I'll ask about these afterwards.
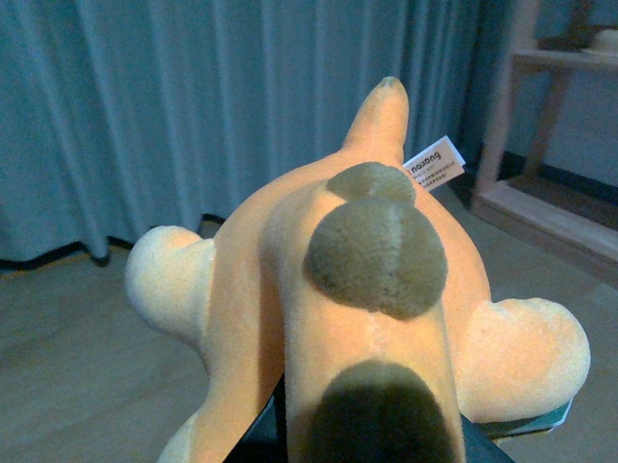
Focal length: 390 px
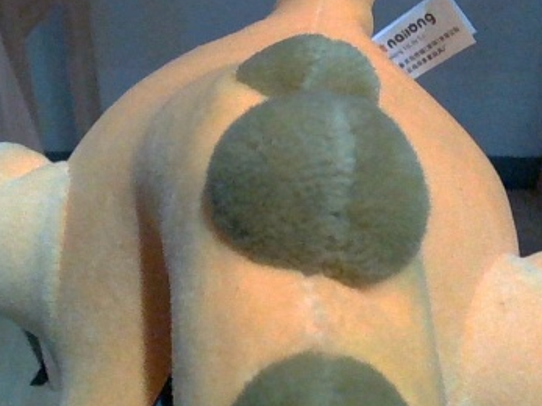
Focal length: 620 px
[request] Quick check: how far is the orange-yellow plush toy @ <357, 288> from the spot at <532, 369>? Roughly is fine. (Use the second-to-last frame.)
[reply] Looks like 97 millimetres.
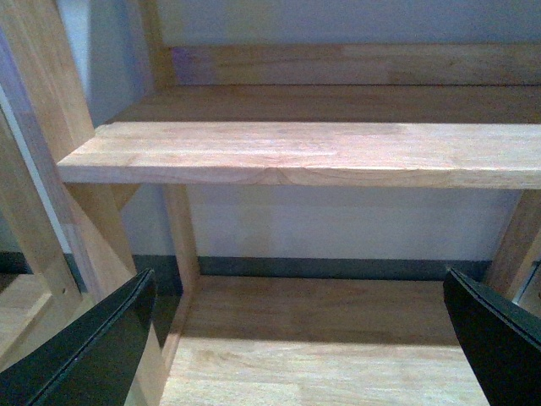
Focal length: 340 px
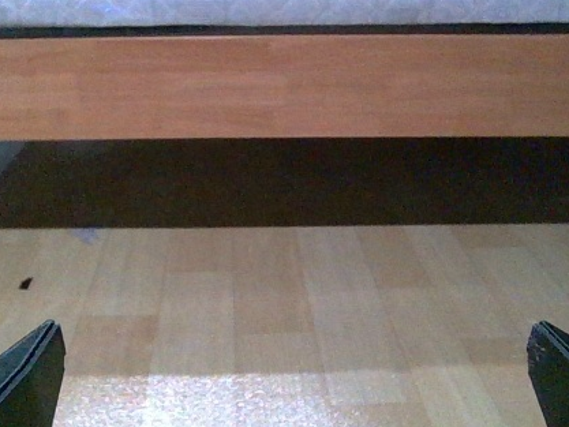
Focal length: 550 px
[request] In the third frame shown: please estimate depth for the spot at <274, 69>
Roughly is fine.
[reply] The depth is 496 millimetres.
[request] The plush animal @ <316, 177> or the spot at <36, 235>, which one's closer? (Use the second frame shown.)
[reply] Should be the plush animal @ <316, 177>.
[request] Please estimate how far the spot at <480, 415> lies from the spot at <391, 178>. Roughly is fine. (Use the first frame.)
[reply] Estimated: 95 millimetres.
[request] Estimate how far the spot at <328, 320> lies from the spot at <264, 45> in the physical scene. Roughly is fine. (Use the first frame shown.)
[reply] It comes to 990 millimetres.
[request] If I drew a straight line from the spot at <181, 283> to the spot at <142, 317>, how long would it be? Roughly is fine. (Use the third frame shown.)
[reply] Close to 675 millimetres.
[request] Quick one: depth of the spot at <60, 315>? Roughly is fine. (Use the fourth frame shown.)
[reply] 900 millimetres or so.
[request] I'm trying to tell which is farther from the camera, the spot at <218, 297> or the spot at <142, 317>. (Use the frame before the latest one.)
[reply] the spot at <218, 297>
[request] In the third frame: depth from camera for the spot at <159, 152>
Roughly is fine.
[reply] Close to 289 millimetres.
